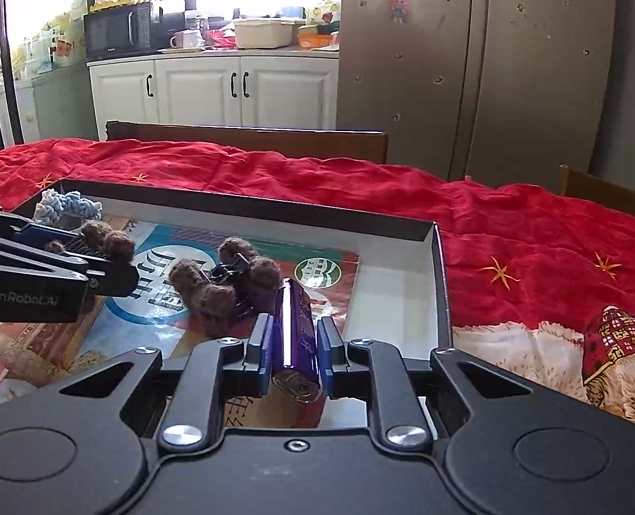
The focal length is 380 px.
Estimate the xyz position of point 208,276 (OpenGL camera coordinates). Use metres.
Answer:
(-0.058, -0.010, -0.199)

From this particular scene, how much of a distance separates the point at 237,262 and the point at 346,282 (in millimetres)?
71

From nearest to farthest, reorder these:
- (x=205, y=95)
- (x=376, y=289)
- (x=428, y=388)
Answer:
(x=428, y=388)
(x=376, y=289)
(x=205, y=95)

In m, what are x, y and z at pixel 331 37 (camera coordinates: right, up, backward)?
(0.070, 0.940, -1.441)

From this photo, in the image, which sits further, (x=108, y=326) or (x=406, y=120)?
(x=406, y=120)

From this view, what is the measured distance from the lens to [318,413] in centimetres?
16.3

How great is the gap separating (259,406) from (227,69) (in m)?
1.61

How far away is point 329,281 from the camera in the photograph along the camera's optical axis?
0.776 ft

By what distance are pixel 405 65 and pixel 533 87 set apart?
0.42m

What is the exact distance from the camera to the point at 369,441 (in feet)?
0.19

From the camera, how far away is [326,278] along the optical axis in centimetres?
23.9

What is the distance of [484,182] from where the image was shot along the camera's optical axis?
3.793ft

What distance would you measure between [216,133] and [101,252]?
0.40 metres

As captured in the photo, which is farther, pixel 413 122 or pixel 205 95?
pixel 205 95

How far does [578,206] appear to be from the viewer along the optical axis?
1.134ft

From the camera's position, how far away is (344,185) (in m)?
0.36

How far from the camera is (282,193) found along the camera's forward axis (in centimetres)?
34.2
